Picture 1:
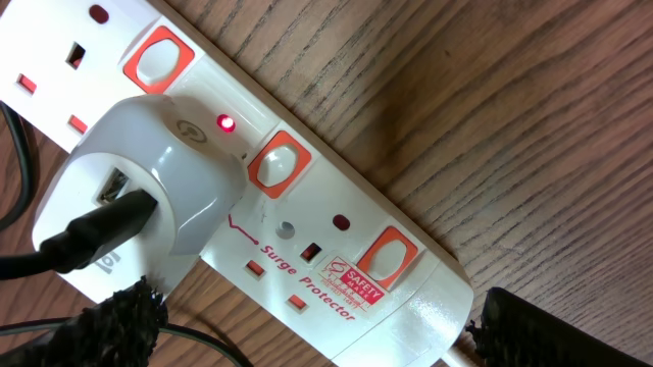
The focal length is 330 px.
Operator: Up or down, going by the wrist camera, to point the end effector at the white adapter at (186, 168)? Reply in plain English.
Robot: To face the white adapter at (186, 168) head-on, the arm should shift in its camera frame up.
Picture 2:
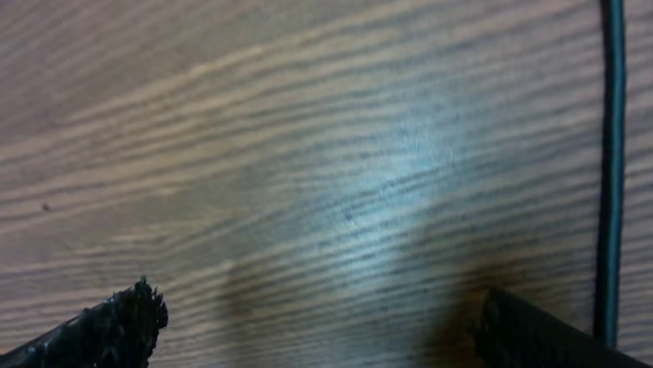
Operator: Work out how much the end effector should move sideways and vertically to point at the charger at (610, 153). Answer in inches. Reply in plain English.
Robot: To center the charger at (610, 153) on the tool axis, the gripper moves 3.5 inches right and 1.5 inches up.
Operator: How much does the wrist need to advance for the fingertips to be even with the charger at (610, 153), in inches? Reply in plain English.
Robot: Projected onto the approach axis, the distance from the fingertips to the charger at (610, 153) comes to 0.9 inches.
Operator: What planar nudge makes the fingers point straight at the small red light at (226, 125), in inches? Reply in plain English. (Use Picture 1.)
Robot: To point right at the small red light at (226, 125), I need to shift 1.3 inches left and 1.6 inches up.
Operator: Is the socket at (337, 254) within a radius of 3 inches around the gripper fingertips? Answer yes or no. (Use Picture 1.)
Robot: yes
